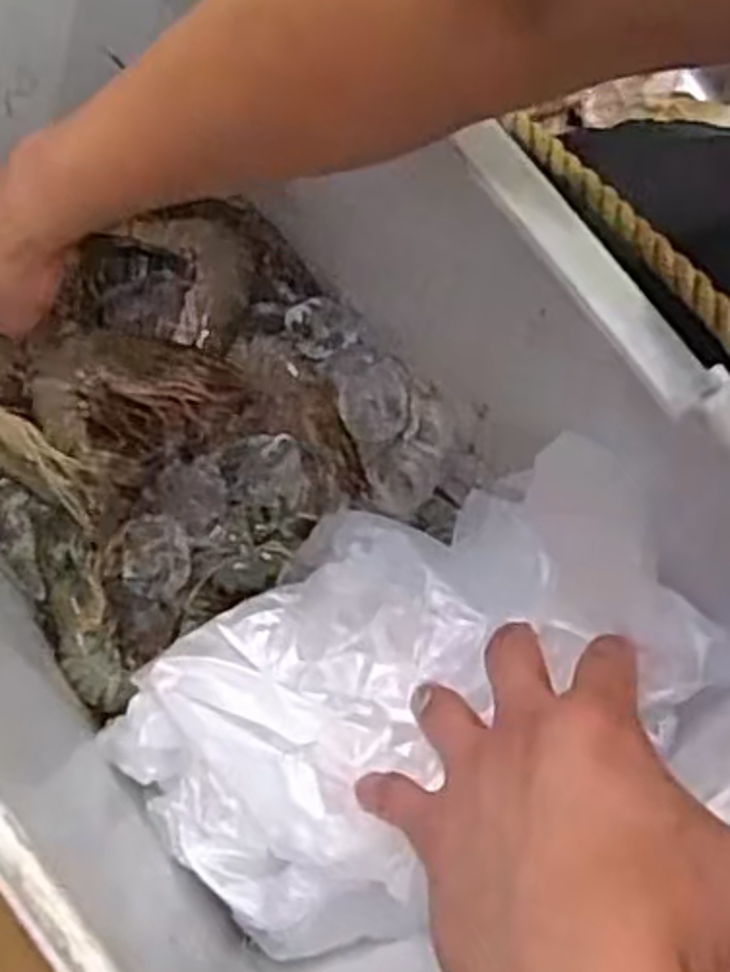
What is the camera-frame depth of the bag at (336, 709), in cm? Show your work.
Edge pixels: (164, 846), (641, 486)
Real size parallel to the image plane: about 23.9 cm
Apparent size = sqrt((641 - 164)^2 + (846 - 486)^2) = 598 px
Focal length: about 1080 px
Depth = focal length * real size / apparent size = 1080 * 23.9 / 598 = 43.2 cm
